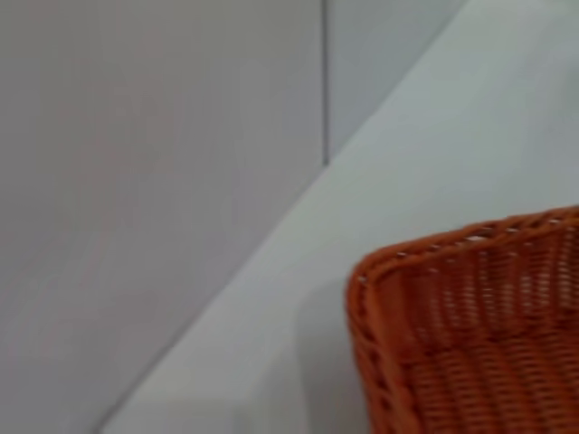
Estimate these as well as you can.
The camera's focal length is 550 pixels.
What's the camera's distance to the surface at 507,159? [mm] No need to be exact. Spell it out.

Five hundred eight millimetres.

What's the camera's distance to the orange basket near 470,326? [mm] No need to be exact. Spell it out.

Three hundred eighty millimetres.

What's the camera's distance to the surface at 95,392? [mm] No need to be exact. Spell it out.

Three hundred sixty-three millimetres.

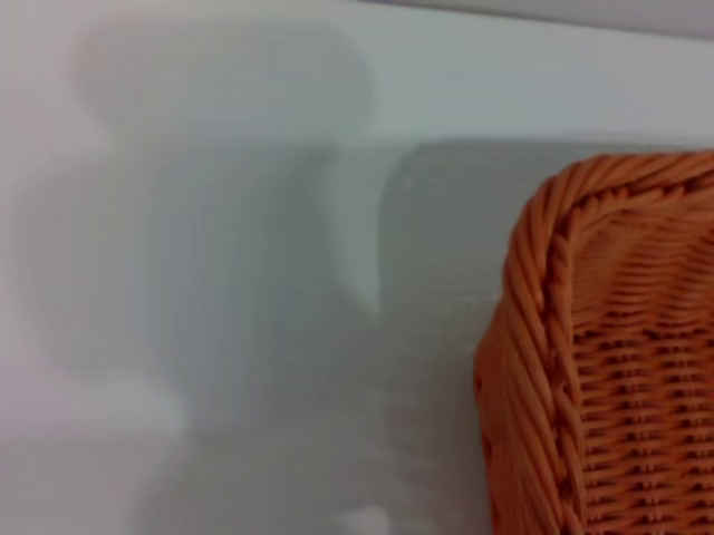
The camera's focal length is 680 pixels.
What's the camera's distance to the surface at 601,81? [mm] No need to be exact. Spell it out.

Three hundred sixteen millimetres.

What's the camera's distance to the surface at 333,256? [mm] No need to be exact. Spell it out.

Two hundred sixty-three millimetres.

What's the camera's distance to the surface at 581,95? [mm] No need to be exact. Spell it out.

Three hundred eleven millimetres.

